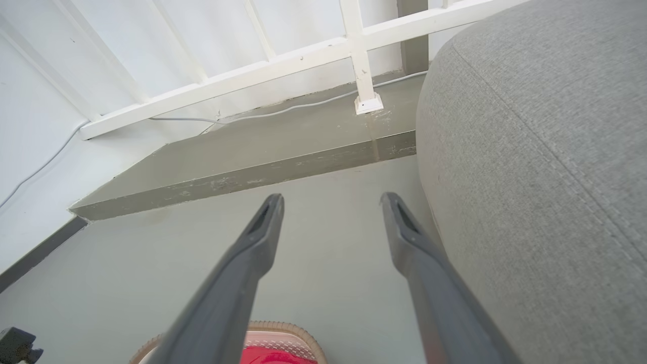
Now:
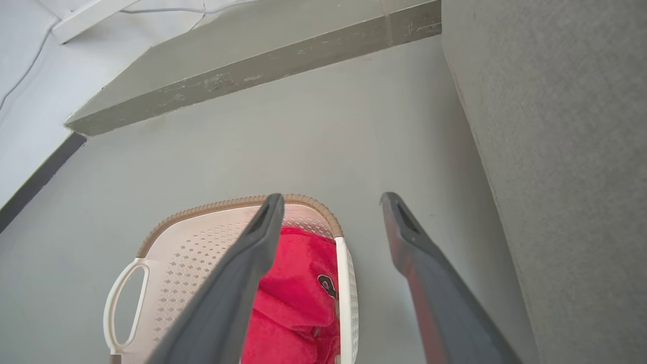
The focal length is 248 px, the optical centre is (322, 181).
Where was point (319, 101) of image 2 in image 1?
[314, 208]
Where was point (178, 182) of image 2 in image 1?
[170, 280]
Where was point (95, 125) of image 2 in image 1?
[99, 211]
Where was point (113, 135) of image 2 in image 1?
[115, 222]
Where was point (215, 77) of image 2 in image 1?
[221, 179]
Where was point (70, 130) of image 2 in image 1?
[73, 214]
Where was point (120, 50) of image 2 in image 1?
[138, 146]
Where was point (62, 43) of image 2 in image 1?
[87, 139]
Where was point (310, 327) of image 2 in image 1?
out of view
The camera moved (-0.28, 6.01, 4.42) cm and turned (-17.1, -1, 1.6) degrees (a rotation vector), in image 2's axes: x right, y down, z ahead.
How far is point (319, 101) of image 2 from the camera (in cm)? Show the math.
In image 1: (314, 208)
Lens distortion: small
Without the rotation = (314, 208) rotated by (17.1, 1, -1.6) degrees = (318, 133)
Disparity in y = 133 - 101 = 32 px
Pixels from centre = 133 - 181 = -48 px
Depth = (focal length * move down - pixels from centre * move ahead) / disparity = (248 * 6.01 - (-48) * 4.42) / 32 = (1490.48 - (-212.16)) / 32 = 1702.64 / 32 = 53.2 cm
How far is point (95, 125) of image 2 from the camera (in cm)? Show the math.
In image 1: (99, 211)
Lens distortion: too large to triangulate
Depth ~ 75.7 cm
